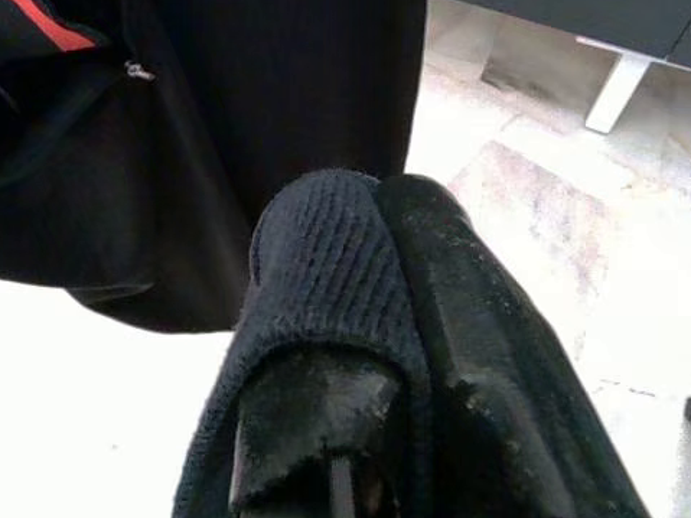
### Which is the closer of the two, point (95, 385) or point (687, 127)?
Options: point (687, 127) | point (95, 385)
point (95, 385)

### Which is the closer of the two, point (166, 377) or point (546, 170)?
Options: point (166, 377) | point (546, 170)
point (166, 377)

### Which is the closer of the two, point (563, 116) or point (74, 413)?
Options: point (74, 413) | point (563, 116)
point (74, 413)

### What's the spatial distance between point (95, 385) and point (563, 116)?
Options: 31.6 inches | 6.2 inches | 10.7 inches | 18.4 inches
31.6 inches

